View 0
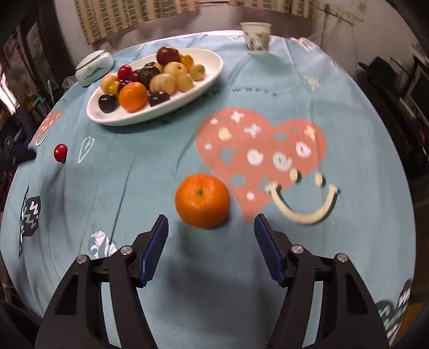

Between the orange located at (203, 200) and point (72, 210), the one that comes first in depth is the orange located at (203, 200).
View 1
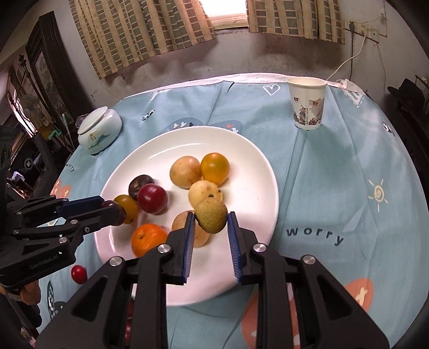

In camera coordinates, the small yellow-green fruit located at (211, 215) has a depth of 4.5 in.
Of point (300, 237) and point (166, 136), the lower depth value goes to point (300, 237).
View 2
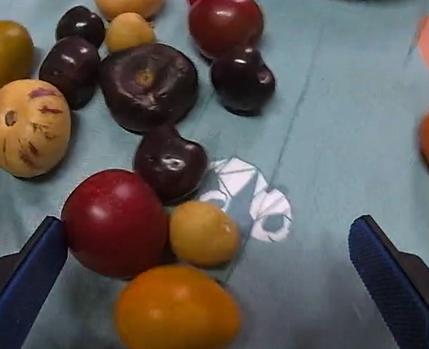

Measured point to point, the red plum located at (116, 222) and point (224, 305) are 1.8 in apart.
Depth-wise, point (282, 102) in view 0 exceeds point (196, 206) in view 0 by 3.2 in.
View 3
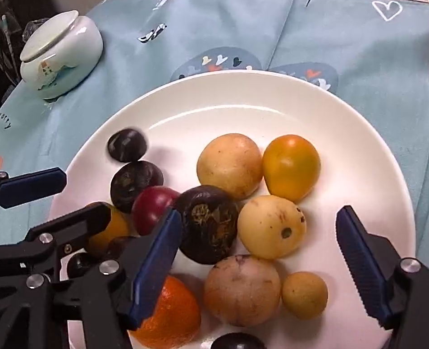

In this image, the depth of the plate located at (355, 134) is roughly 6.5 in.
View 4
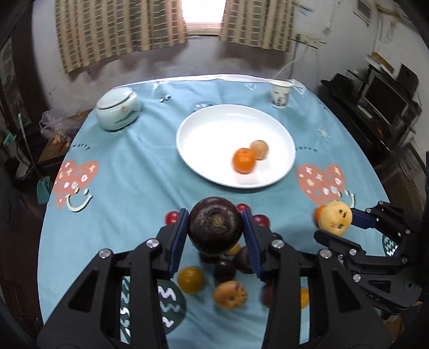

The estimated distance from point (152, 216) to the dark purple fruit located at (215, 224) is 7.5 in.
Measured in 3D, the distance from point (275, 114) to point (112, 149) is 18.1 in.
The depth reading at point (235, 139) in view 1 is 8.9 in.
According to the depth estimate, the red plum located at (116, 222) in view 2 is 4.3 in from the camera.
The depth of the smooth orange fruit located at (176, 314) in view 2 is 3.9 in.
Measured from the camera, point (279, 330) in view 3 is 5.5 in away.
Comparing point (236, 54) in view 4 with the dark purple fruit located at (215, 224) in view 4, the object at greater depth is point (236, 54) in view 4.
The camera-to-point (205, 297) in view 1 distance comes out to 4.5 in.
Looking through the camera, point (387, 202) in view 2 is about 5.9 in away.
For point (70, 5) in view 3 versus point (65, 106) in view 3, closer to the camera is point (65, 106) in view 3.
